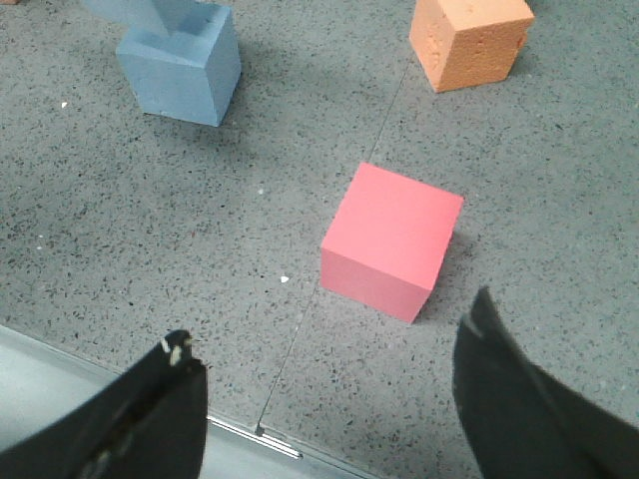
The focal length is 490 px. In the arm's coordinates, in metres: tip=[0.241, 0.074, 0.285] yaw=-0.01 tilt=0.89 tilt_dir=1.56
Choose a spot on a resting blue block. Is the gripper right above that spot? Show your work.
Resting blue block: pixel (184, 65)
Spot straight below the gripper: (330, 451)
Gap right in the picture ≈ -0.089 m
Gap up in the picture ≈ 0.223 m
Picture right, in the arm's axes = (cos(yaw), sin(yaw)) = (cos(-0.01), sin(-0.01)) = (1.000, -0.010)
Picture up, in the arm's axes = (-sin(yaw), cos(yaw)) = (0.010, 1.000)
Move = gap right × picture right + gap up × picture up = -0.089 × (1.000, -0.010) + 0.223 × (0.010, 1.000) = (-0.087, 0.224) m
Target = tip + move = (0.241, 0.074) + (-0.087, 0.224) = (0.154, 0.298) m
Length of the move = √((-0.087)² + 0.224²) = 0.240 m
Lined up (within 0.02 m)? 0.240 ≥ 0.02, so no
